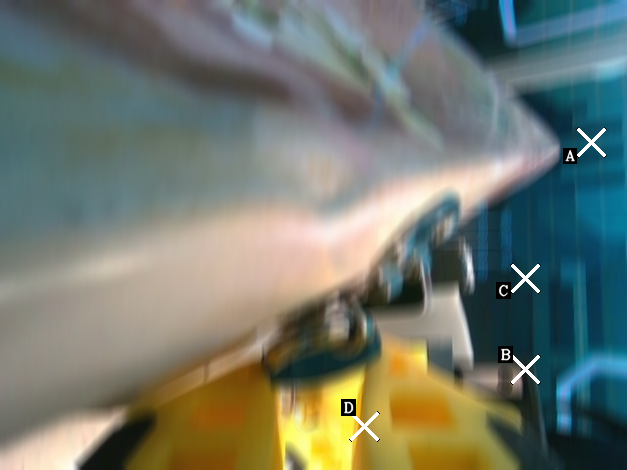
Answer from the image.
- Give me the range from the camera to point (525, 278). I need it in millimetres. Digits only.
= 653
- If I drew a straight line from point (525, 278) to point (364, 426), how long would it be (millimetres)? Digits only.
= 695
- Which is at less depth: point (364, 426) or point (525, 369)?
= point (364, 426)
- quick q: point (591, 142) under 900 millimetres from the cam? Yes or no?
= Yes.
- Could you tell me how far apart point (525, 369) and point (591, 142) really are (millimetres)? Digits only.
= 647
